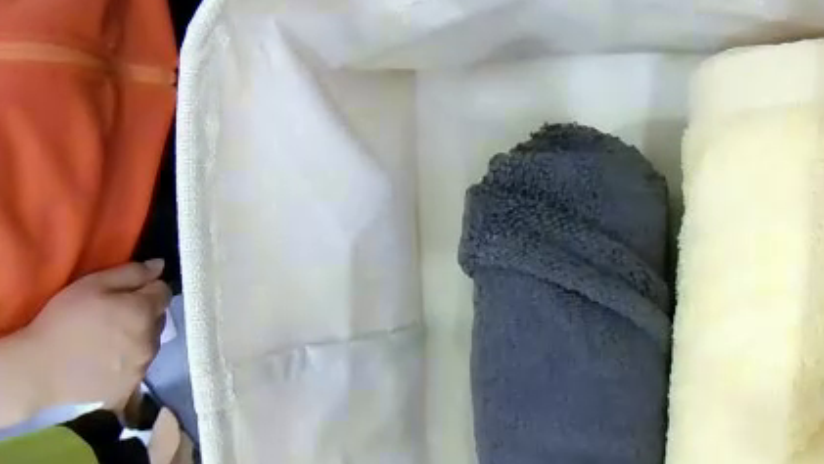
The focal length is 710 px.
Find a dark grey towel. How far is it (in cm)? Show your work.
Location: (562, 386)
Edge pixels: (472, 395), (666, 395)
Apparent size = 666 - 472 = 194 px
Actual size ~ 7.2 cm
Depth = focal length * actual size / apparent size = 710 * 7.2 / 194 = 26.4 cm
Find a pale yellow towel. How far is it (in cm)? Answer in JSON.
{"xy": [787, 345], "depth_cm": 20.3}
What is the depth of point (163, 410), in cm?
173.2
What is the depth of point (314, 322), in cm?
27.2
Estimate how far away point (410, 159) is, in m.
0.309
